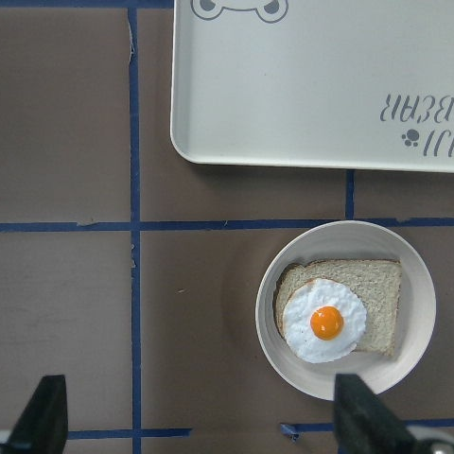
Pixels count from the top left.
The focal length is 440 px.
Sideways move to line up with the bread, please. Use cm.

right: 21.9 cm

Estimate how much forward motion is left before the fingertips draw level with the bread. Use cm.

~32.3 cm

